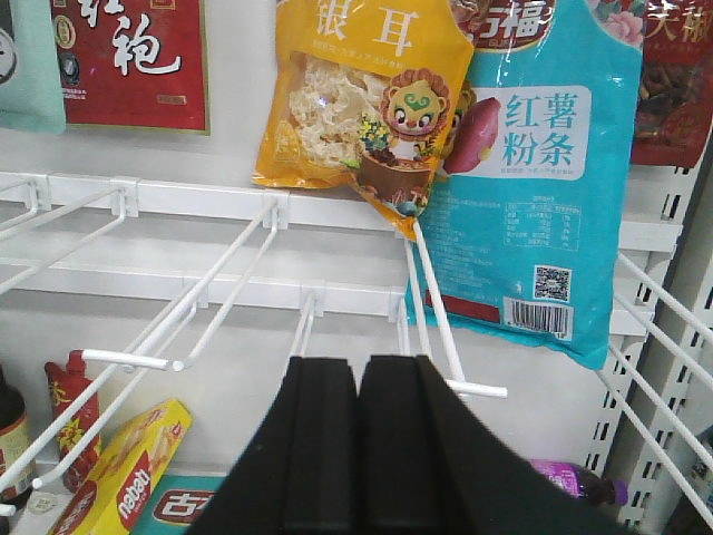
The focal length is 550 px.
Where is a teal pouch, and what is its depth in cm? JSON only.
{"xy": [534, 167], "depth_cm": 43.8}
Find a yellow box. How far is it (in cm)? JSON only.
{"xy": [124, 474], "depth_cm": 55.6}
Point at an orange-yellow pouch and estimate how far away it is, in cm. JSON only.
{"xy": [368, 100], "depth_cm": 45.1}
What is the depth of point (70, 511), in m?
0.550
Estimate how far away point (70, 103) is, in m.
0.488
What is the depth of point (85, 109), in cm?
49.0
